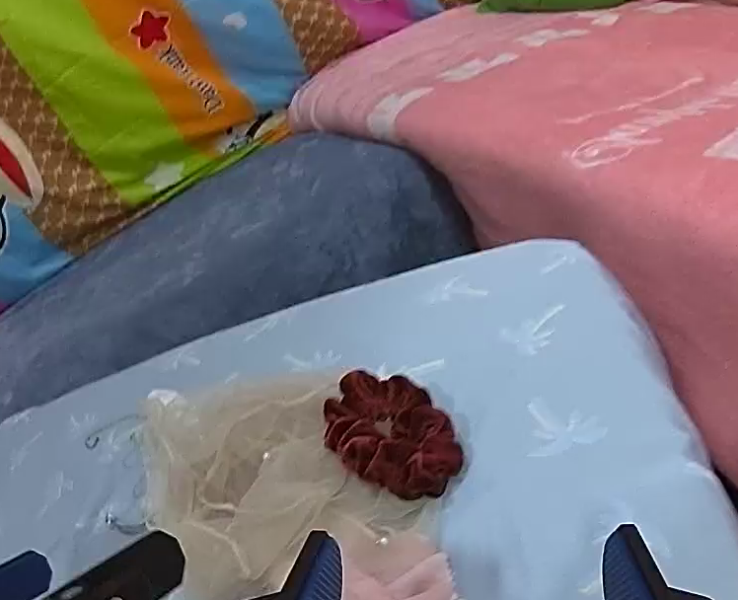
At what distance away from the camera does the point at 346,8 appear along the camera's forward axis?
104.0cm

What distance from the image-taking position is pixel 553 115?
58.3 cm

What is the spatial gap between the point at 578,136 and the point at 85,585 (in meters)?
0.519

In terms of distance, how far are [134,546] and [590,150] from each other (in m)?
0.471

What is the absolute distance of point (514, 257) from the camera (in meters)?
0.485

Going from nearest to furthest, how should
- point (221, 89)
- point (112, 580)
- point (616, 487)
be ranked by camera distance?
point (112, 580) → point (616, 487) → point (221, 89)

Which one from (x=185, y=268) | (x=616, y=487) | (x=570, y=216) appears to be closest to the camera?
(x=616, y=487)

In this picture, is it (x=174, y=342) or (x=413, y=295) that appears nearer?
(x=413, y=295)

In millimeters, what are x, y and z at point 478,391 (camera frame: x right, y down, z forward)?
(67, 56, 371)

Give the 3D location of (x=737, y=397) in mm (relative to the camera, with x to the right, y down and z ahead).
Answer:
(276, 67, 397)

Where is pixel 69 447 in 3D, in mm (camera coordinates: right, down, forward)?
(-284, 124, 512)

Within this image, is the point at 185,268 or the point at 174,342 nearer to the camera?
the point at 174,342

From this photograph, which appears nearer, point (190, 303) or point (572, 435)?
point (572, 435)

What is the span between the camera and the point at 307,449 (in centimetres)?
31.4

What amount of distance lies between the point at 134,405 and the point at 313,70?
0.766 m

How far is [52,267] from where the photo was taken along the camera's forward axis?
0.956 meters

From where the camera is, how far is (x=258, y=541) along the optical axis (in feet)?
0.906

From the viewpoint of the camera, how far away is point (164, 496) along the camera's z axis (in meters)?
0.320

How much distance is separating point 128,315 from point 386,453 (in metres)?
0.507

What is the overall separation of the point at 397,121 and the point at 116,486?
56.9cm

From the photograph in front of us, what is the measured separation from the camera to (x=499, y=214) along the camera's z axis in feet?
2.141

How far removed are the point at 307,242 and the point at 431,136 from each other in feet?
0.647

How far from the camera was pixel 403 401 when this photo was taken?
342 millimetres
